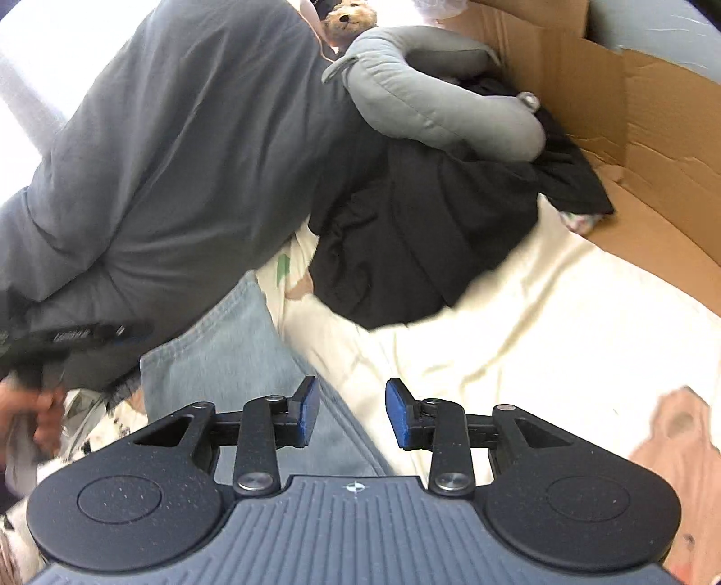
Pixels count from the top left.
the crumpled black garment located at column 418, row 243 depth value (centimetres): 33.9
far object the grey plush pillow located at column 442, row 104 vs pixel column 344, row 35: pixel column 344, row 35
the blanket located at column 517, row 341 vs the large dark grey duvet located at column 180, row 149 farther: large dark grey duvet
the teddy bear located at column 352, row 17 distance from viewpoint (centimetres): 36.8
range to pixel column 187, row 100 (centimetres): 34.4
